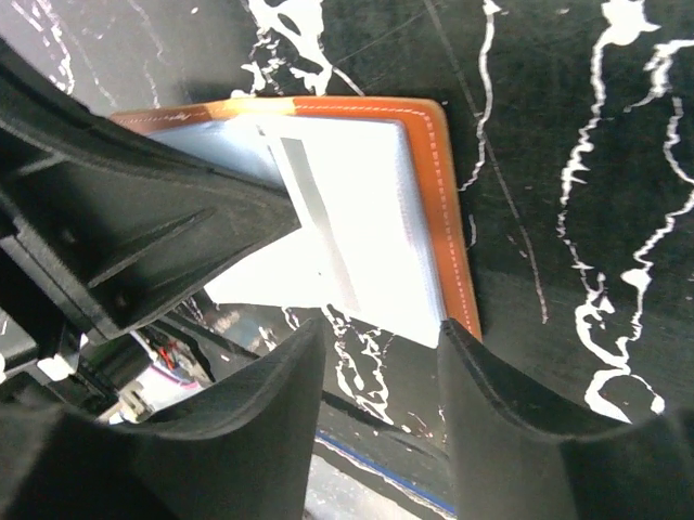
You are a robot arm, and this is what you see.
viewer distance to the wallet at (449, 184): 137 mm
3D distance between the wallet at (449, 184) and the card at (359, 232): 42 mm
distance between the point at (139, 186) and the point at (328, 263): 75 mm
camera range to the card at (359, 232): 168 mm
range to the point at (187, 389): 603 mm
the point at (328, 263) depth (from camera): 197 mm
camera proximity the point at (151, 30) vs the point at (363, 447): the point at (151, 30)
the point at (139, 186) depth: 162 mm
